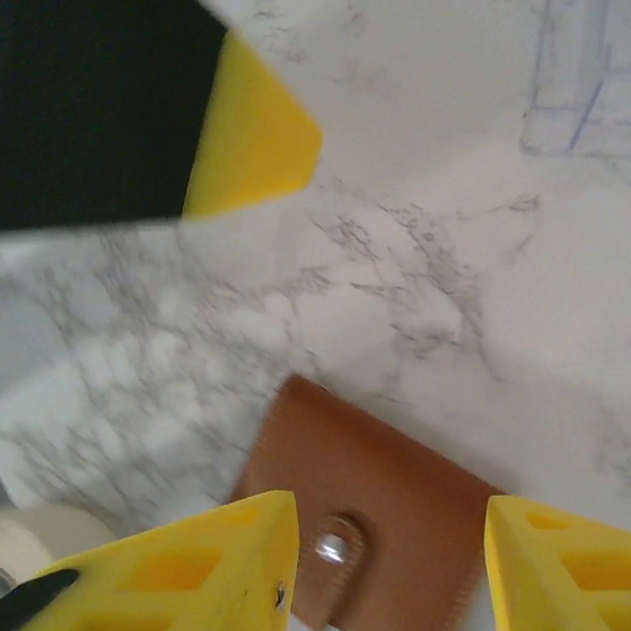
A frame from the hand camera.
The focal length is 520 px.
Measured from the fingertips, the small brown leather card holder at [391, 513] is 103 mm away.
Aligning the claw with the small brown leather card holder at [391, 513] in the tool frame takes 1 mm left and 72 mm down.
